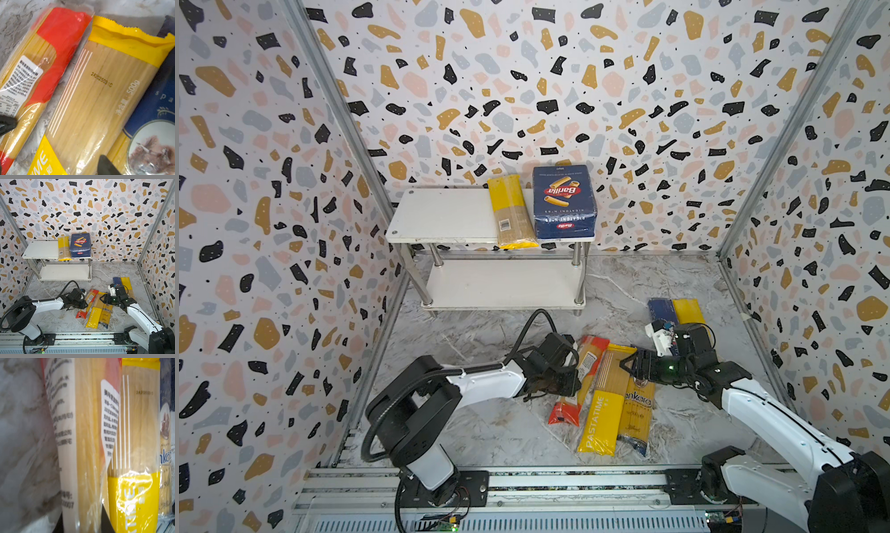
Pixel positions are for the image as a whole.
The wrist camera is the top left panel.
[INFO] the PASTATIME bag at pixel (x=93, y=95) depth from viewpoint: 6.4 inches
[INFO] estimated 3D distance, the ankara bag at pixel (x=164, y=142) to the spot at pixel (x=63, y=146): 3.9 inches
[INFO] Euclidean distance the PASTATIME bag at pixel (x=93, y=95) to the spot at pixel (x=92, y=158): 2.3 inches
